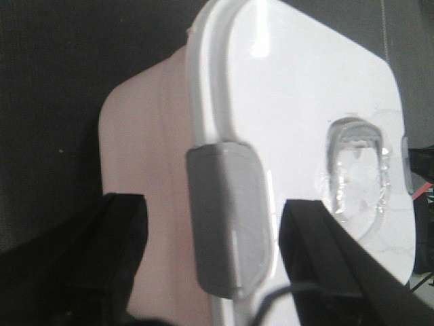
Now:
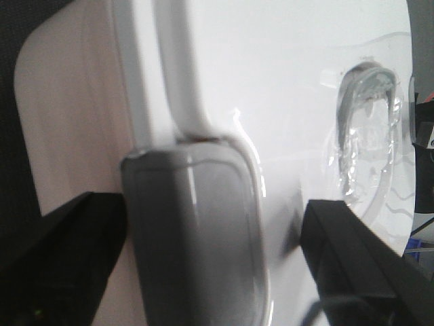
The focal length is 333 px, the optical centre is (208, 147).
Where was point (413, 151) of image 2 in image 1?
[409, 200]
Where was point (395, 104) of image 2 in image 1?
[384, 153]
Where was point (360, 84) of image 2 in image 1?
[343, 130]
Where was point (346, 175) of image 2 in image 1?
[335, 194]
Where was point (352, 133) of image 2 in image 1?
[339, 164]
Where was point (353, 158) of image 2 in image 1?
[341, 183]
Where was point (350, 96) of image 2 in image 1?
[335, 137]
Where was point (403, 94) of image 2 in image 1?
[392, 148]
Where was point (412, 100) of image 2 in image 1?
[406, 156]
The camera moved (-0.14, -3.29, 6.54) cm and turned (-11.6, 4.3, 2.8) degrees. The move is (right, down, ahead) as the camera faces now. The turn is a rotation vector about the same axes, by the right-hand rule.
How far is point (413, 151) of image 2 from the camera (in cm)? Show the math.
Match in image 1: (409, 200)
Lens distortion: small
With the camera's turn undone = (409, 200) rotated by (11.6, -4.3, -2.8) degrees = (375, 123)
Shift in x = 375 - 413 = -38 px
Pixels from centre = 375 - 208 = 167 px
Depth = (focal length * move right - pixels from centre * move ahead) / shift = (333 * (-0.14) - 167 * 6.54) / (-38) = (-46.62 - 1092.18) / (-38) = -1138.8 / (-38) = 30.0 cm
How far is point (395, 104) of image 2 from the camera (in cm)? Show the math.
Match in image 1: (384, 153)
Lens distortion: small
With the camera's turn undone = (384, 153) rotated by (11.6, -4.3, -2.8) degrees = (355, 78)
Shift in x = 355 - 395 = -40 px
Pixels from centre = 355 - 208 = 147 px
Depth = (focal length * move right - pixels from centre * move ahead) / shift = (333 * (-0.14) - 147 * 6.54) / (-40) = (-46.62 - 961.38) / (-40) = -1008 / (-40) = 25.2 cm
